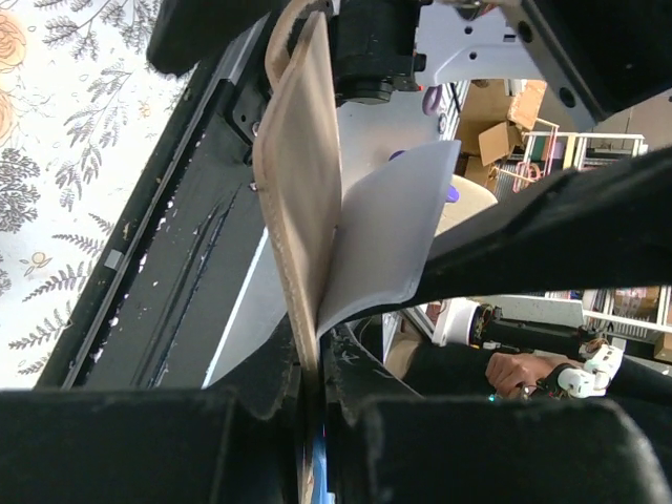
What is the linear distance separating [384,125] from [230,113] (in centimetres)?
33.5

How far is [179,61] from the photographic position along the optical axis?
0.418 ft

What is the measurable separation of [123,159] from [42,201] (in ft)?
0.210

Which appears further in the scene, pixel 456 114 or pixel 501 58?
pixel 456 114

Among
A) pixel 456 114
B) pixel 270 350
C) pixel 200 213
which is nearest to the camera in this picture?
pixel 270 350

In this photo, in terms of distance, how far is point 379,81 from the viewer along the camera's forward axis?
36.9 cm

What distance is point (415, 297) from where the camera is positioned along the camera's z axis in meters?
0.101

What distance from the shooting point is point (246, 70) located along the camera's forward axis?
40.5 centimetres

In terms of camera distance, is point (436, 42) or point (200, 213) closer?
point (436, 42)

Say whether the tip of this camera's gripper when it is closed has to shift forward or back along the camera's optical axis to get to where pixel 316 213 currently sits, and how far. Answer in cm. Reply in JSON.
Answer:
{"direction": "back", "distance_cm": 4.7}

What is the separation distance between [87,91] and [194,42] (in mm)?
211

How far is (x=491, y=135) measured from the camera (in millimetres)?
3146

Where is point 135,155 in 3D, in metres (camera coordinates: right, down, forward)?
(-0.147, -0.071, 0.327)

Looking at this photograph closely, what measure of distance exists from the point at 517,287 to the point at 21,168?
28.7 cm

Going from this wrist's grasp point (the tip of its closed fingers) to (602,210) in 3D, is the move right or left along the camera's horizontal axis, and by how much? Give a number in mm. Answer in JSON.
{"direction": "right", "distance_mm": 49}

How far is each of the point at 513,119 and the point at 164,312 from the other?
122.79 inches

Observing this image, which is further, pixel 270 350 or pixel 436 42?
pixel 436 42

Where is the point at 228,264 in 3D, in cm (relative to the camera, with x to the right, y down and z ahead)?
(-10.2, 1.1, 42.6)

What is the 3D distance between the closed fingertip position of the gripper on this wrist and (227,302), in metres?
0.301

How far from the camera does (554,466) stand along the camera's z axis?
31mm

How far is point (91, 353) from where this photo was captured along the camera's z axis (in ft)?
1.047

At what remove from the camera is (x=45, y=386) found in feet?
0.962

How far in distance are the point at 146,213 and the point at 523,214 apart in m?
0.316

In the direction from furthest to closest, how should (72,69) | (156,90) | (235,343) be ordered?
(235,343), (156,90), (72,69)

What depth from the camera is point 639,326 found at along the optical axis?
3367 millimetres

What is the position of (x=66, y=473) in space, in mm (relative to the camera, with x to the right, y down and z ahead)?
(-18, 15, 29)

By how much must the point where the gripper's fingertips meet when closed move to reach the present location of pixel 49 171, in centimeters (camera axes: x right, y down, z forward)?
(-17.2, -7.1, 12.6)
